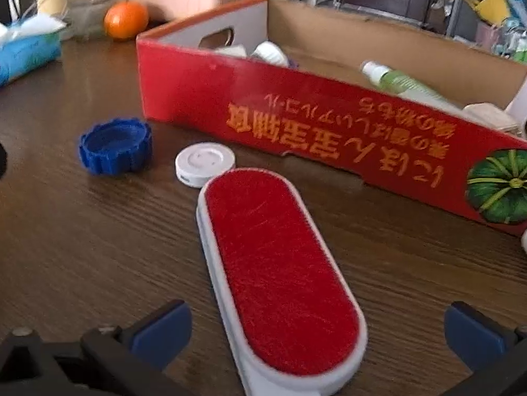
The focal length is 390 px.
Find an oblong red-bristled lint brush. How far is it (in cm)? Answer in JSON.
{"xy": [293, 320], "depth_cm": 15.0}
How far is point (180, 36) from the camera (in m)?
0.305
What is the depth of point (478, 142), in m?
0.220
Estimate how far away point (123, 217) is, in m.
0.216
